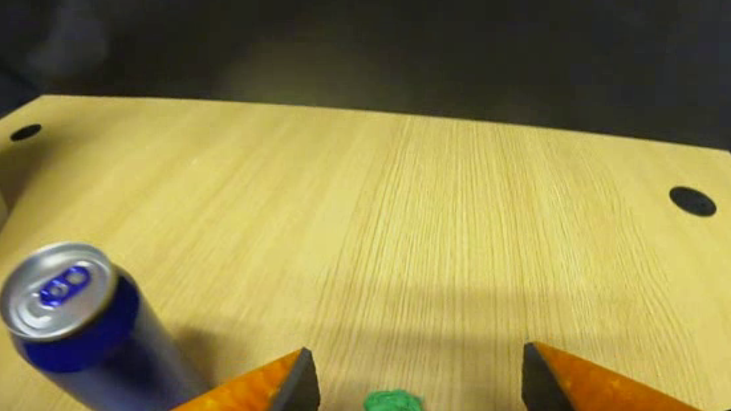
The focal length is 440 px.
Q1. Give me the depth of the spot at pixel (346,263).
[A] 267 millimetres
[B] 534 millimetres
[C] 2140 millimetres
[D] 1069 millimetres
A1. A

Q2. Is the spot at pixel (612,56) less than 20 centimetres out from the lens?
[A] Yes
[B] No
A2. B

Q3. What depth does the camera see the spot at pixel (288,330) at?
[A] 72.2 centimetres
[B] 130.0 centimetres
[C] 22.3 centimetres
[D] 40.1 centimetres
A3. C

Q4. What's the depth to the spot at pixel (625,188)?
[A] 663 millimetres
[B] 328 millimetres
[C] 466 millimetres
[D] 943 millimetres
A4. B

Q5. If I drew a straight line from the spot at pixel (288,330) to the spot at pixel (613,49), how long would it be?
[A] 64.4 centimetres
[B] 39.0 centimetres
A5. B

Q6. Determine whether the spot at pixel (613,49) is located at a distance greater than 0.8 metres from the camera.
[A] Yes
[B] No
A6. B

